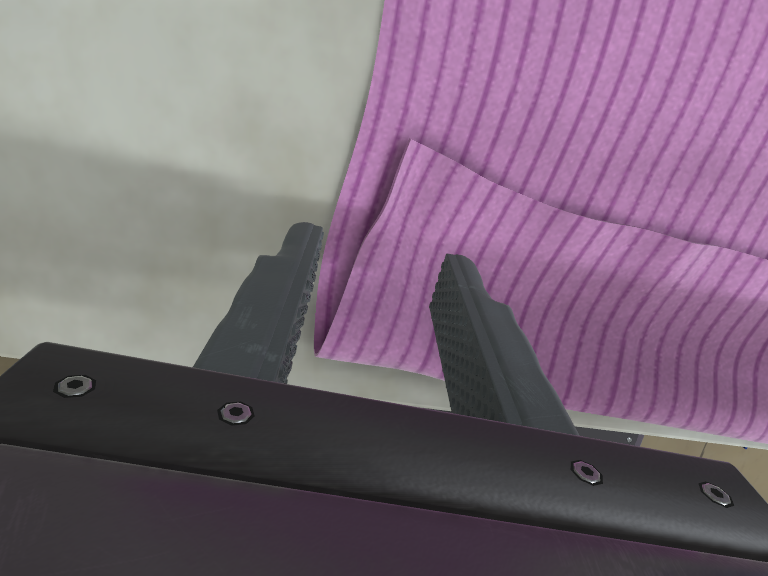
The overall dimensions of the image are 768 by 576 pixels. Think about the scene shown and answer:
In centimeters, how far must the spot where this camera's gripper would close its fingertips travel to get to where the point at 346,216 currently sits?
5.6

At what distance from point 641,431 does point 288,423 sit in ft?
0.895

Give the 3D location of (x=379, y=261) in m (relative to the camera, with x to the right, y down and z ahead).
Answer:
(-0.002, -0.012, 0.233)

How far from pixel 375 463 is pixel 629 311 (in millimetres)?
226

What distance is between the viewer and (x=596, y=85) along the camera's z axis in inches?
8.60

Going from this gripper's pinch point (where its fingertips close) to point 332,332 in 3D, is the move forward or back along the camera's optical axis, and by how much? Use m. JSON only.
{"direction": "forward", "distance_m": 0.045}

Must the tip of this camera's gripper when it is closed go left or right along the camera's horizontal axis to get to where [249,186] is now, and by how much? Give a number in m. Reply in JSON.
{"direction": "left", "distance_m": 0.060}

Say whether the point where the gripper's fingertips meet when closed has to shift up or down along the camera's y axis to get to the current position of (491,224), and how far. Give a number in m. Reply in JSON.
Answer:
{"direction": "up", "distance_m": 0.023}

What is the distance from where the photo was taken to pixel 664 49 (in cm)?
21.4

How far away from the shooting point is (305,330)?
0.831 feet

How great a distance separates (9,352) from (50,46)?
0.149 m

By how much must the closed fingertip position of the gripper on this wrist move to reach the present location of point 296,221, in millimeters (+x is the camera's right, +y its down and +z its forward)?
(-39, -24, 49)

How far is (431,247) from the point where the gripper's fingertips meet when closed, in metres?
0.056

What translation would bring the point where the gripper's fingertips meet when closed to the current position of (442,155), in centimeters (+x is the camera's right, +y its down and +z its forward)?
(2.8, -5.1, 3.5)

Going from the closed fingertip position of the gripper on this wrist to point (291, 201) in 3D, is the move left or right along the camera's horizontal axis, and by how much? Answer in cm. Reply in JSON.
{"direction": "left", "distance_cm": 4.1}

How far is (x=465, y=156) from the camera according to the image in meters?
0.226

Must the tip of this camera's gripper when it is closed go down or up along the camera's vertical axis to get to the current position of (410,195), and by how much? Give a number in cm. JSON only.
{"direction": "up", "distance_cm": 3.5}

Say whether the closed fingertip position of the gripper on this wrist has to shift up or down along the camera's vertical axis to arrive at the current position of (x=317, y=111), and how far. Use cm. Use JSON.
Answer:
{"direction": "up", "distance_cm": 7.0}

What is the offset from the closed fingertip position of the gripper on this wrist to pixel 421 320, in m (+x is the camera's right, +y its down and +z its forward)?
(0.020, 0.022, 0.051)

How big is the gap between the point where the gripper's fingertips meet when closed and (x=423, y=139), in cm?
7.3
